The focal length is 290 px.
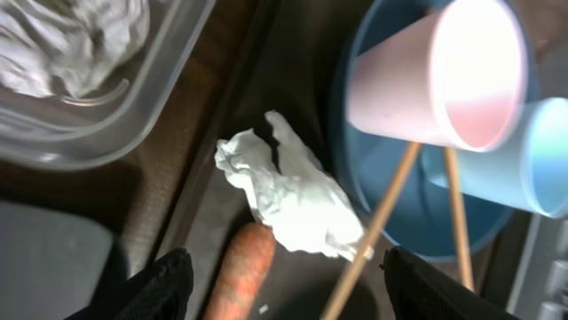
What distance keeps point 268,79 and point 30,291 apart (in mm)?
169

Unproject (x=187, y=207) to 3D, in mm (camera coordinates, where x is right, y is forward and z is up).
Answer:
(-58, 170, -28)

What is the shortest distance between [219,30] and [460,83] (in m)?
0.15

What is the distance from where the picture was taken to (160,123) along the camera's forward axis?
0.527ft

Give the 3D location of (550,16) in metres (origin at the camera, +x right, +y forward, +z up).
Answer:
(0.313, 0.339, 0.171)

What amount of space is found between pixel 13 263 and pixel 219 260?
100 millimetres

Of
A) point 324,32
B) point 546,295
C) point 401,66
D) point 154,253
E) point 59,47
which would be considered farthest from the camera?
point 546,295

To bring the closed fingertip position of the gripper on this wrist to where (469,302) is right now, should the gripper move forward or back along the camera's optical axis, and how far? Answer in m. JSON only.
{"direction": "back", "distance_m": 0.035}

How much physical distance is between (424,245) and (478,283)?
15.9 cm

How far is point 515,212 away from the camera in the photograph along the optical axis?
12.02 inches

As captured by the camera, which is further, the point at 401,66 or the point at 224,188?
the point at 224,188

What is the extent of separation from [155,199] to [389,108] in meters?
0.14

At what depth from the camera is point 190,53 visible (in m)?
0.17

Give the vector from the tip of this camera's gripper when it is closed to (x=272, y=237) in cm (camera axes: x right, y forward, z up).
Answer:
(-0.7, 7.6, -1.2)

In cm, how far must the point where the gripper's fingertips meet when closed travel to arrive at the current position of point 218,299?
8.7

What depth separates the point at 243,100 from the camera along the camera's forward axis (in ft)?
0.59

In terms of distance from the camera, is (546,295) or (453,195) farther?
(546,295)

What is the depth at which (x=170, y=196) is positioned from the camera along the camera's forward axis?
0.17 meters

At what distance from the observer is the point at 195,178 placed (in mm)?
171

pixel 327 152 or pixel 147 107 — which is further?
pixel 327 152

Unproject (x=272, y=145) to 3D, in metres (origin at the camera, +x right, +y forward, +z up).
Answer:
(-0.009, 0.188, 0.010)

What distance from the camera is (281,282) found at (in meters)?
0.20

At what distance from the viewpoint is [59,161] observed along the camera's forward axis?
142mm

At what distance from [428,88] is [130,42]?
0.14m

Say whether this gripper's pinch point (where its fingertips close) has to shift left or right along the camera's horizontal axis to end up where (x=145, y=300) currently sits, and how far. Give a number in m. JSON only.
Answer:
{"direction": "left", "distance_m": 0.035}

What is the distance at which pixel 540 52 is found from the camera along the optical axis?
33.6 centimetres

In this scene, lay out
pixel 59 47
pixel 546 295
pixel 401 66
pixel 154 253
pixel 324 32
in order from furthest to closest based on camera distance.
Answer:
pixel 546 295, pixel 324 32, pixel 154 253, pixel 401 66, pixel 59 47
